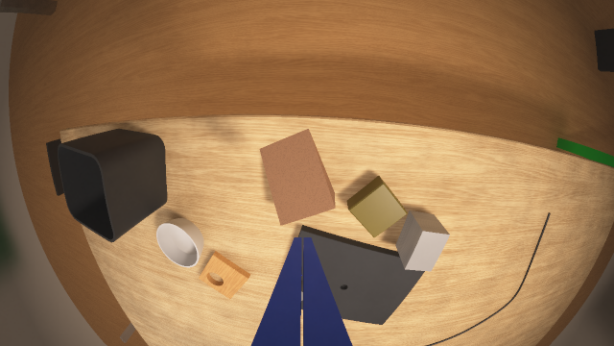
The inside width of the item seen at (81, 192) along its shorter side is 10.2 centimetres.
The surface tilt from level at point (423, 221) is 90 degrees.
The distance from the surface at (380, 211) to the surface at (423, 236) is 5.6 centimetres.
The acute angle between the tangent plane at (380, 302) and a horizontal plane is 0 degrees.
